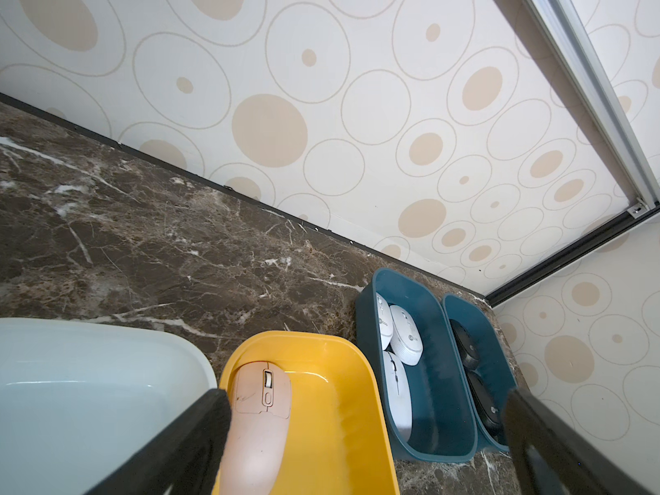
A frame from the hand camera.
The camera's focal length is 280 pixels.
Q: What lateral and vertical jog brings the TCP onto the line toward the yellow box at (336, 456)?
A: 3.1 centimeters left; 24.0 centimeters down
Q: What lateral and vertical jog brings the TCP onto the line toward the pink mouse at (251, 463)?
A: 9.3 centimeters left; 16.2 centimeters down
Q: What lateral and vertical jog brings the TCP onto the line toward the teal bin at (443, 440)?
A: 11.1 centimeters right; 31.2 centimeters down
